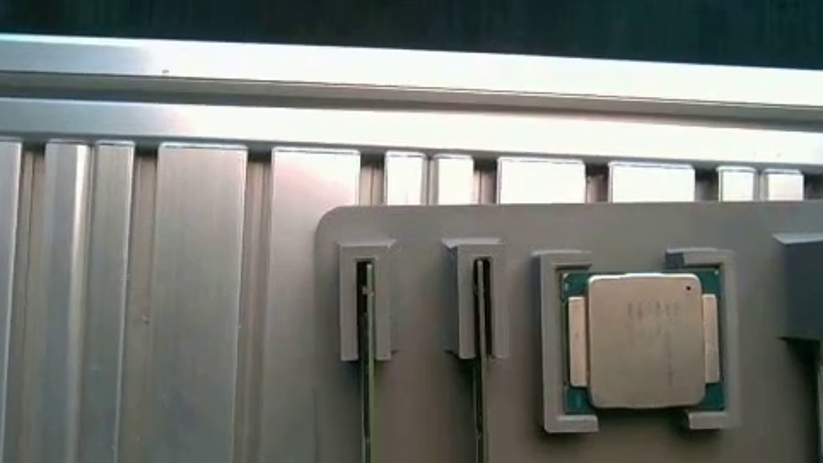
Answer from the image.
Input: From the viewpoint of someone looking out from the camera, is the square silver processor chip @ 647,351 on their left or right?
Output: right
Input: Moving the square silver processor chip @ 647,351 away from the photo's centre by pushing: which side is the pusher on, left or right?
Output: left
